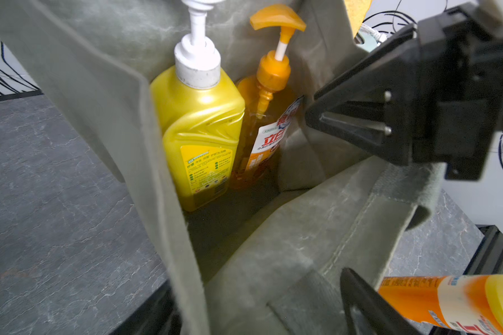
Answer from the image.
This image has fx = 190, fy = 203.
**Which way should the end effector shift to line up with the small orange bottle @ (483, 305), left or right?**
I'm going with right.

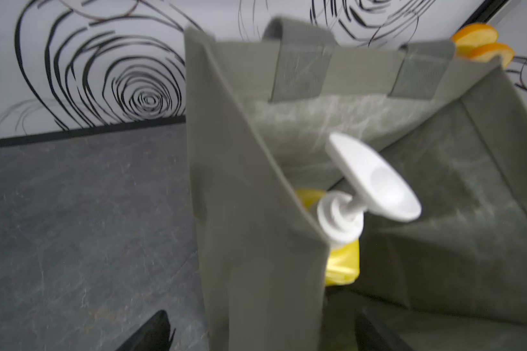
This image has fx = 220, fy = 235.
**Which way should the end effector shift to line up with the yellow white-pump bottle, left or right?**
I'm going with right.

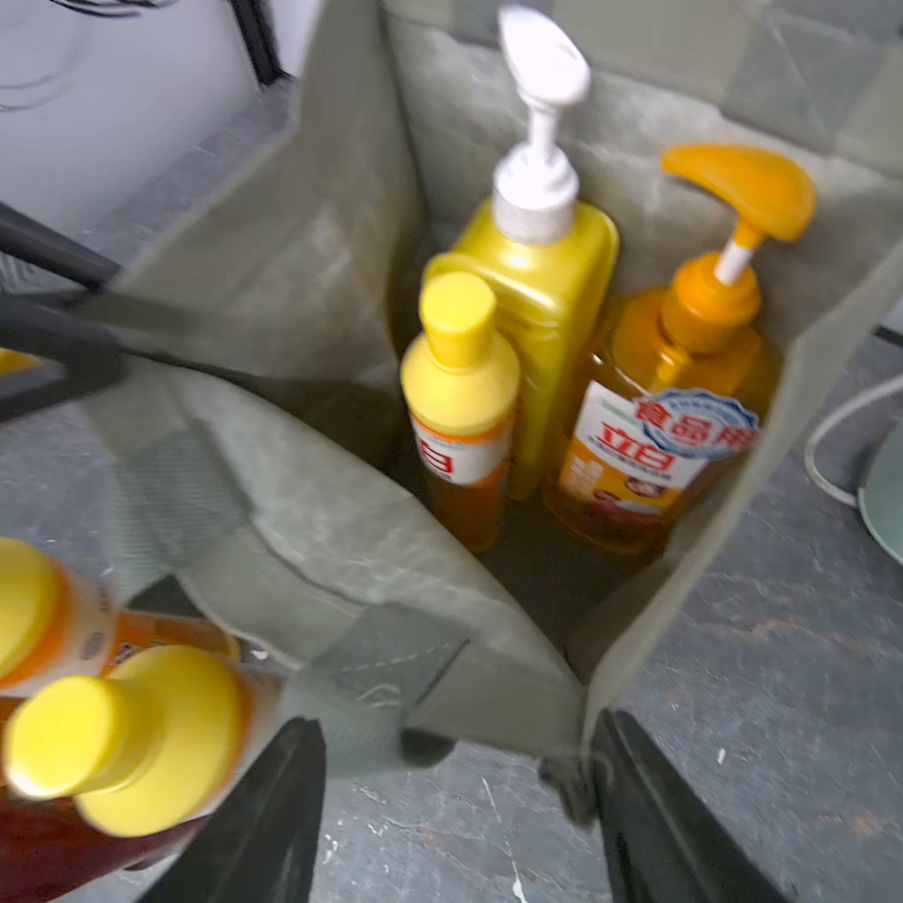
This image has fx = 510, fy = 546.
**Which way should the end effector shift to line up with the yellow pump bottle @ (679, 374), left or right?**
I'm going with right.

